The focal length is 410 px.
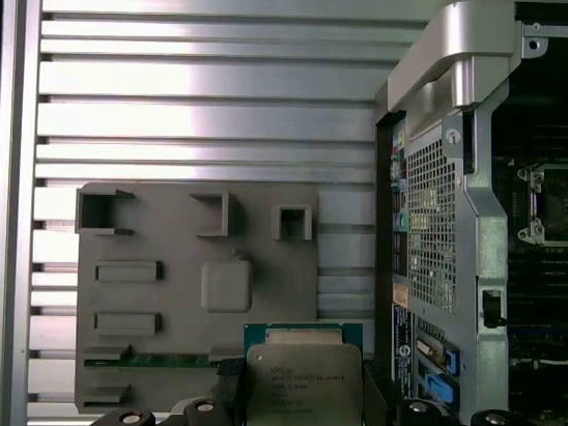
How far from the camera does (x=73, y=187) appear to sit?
1.255ft

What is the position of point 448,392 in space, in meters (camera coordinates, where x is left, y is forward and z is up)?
(-0.098, 0.245, -0.107)

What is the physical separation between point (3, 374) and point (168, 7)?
0.377 metres

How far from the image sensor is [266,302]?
37.7 centimetres

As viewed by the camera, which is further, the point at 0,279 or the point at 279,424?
the point at 0,279

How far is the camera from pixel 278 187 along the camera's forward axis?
0.383 meters

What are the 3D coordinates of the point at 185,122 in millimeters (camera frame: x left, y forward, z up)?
(93, 387, 85)

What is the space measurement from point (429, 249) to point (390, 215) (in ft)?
0.291

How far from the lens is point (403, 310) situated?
1.210ft

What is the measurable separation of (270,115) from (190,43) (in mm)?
104

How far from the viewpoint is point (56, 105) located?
38.4 centimetres

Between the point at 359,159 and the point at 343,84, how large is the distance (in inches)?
2.88

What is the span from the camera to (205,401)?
112mm

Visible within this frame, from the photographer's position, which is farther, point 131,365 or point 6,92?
point 6,92

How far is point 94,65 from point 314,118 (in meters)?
0.215

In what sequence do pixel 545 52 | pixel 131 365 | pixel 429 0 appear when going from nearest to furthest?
pixel 545 52, pixel 131 365, pixel 429 0

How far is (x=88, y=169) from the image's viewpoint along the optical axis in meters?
0.382

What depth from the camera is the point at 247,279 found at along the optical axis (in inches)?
9.39

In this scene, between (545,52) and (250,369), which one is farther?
(545,52)

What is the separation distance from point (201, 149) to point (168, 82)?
7.2cm

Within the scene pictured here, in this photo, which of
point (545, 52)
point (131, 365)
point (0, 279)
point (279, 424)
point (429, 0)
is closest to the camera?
point (279, 424)

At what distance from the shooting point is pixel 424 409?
110 millimetres

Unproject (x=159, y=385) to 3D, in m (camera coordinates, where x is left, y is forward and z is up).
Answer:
(0.113, 0.369, -0.156)
